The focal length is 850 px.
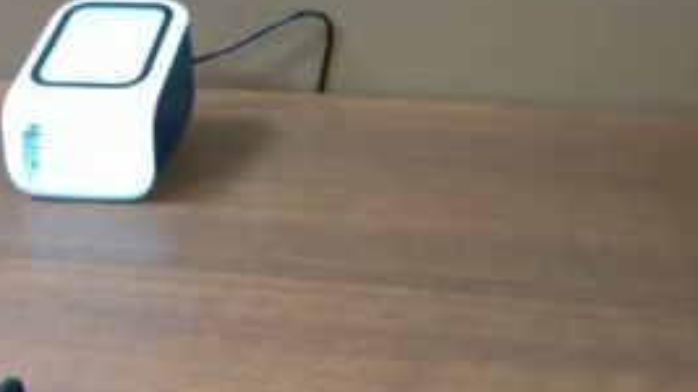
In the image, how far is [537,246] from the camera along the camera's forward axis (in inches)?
17.90

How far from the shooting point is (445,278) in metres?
0.433

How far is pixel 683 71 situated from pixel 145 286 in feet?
1.299

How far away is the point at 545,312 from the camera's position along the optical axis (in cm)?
40.6

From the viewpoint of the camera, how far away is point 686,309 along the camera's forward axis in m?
0.402

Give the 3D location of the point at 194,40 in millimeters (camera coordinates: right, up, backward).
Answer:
(-113, 117, -643)

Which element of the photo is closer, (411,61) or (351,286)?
(351,286)

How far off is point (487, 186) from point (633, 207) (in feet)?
0.288

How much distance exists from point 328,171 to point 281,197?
4.1 centimetres

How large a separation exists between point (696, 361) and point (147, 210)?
307 millimetres

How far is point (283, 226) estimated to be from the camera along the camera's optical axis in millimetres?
484

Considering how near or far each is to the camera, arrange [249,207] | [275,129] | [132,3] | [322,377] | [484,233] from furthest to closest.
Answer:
[275,129]
[132,3]
[249,207]
[484,233]
[322,377]

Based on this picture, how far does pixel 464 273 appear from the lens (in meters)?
0.437

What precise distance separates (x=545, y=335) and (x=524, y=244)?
3.03 inches

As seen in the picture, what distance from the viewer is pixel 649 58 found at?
587 millimetres

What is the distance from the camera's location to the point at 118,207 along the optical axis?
0.509m

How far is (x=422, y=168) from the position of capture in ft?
1.756

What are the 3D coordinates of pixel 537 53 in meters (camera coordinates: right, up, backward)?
(0.138, 0.104, -0.601)

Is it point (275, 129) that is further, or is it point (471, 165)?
point (275, 129)

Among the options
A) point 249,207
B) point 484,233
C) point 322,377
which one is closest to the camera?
point 322,377

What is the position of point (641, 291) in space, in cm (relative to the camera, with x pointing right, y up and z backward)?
(14.7, -4.8, -41.6)

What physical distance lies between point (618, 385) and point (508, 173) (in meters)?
0.189

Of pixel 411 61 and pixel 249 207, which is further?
pixel 411 61
